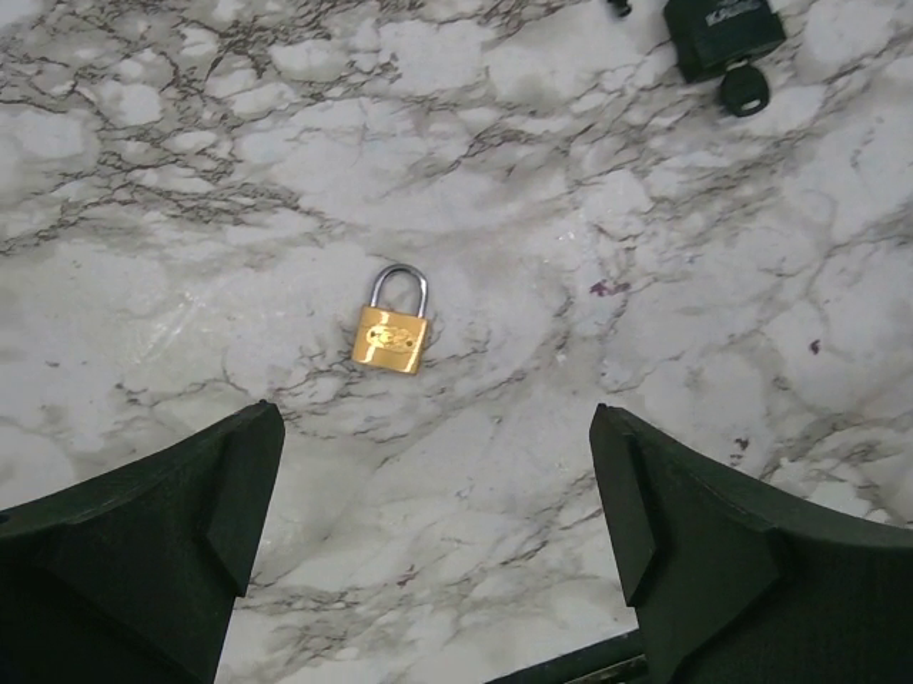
Which way could the brass padlock at pixel (391, 338) slide in the image and risk hitting the black padlock at pixel (718, 34), right or left? right
Suppose a half-photo thumbnail must include the black padlock at pixel (718, 34). Which half, right or left, should it show? right
